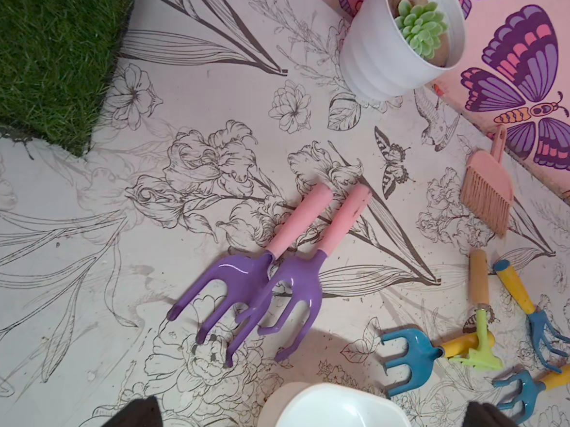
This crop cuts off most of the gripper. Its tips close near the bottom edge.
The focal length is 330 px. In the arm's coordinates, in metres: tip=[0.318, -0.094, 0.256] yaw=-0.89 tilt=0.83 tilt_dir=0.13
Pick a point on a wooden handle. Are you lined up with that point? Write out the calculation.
Wooden handle: at (480, 297)
Where the gripper would land if lowered straight down: (183, 344)
Offset right in the picture ≈ 0.391 m
Offset up in the picture ≈ 0.044 m
Picture right, in the arm's axes = (cos(yaw), sin(yaw)) = (cos(-0.89), sin(-0.89)) = (0.629, -0.777)
Picture up, in the arm's axes = (-sin(yaw), cos(yaw)) = (0.777, 0.629)
Move = offset right · picture right + offset up · picture up = 0.391 · (0.629, -0.777) + 0.044 · (0.777, 0.629) = (0.280, -0.276) m
New position = tip + move = (0.318, -0.094) + (0.280, -0.276) = (0.598, -0.370) m
Length of the move = √(0.280² + (-0.276)²) = 0.393 m
Lined up (within 0.02 m)? 0.393 ≥ 0.02, so no
